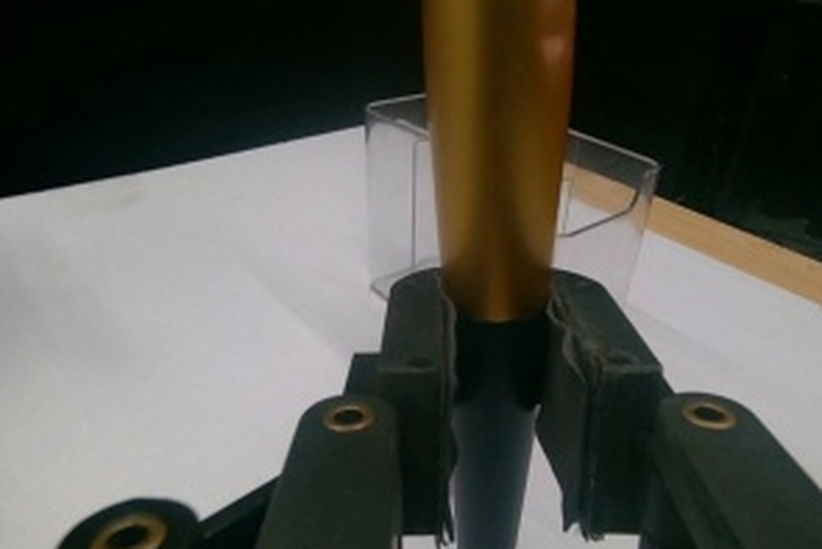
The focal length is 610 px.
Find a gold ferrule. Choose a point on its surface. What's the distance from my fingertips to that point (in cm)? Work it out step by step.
Where the fingertips would meet: pixel (489, 316), depth ≈ 11.2 cm
Gold ferrule: pixel (497, 20), depth ≈ 6.9 cm
Forward = object depth − fingertip depth = 6.9 − 11.2 = -4.3 cm
Right of the fingertips ≈ -0.2 cm
Down from the fingertips ≈ -3.6 cm
Straight-line distance = √(forward² + right² + down²) = √((-4.3)² + (-0.2)² + (-3.6)²) = 5.6 cm
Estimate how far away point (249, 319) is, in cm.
31.1
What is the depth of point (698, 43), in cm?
138.9
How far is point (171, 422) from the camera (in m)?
0.248
